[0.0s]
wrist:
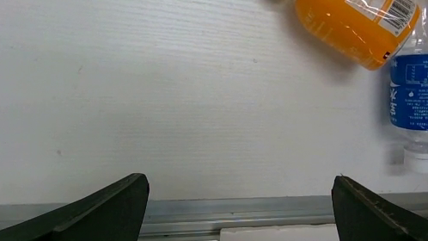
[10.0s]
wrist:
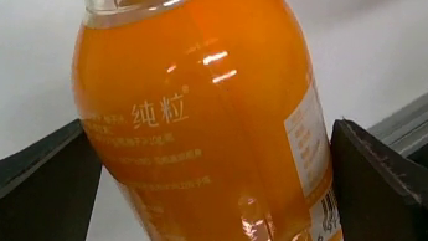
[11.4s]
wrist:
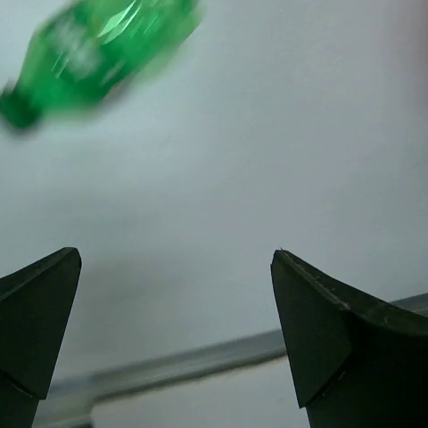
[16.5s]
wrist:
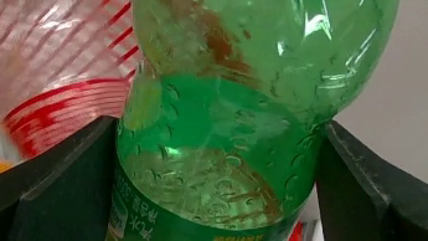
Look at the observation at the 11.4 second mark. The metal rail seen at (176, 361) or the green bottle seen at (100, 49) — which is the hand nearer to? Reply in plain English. The green bottle is nearer.
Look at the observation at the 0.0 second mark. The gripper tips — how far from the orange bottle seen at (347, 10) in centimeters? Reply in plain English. My estimate: 17.3 cm.
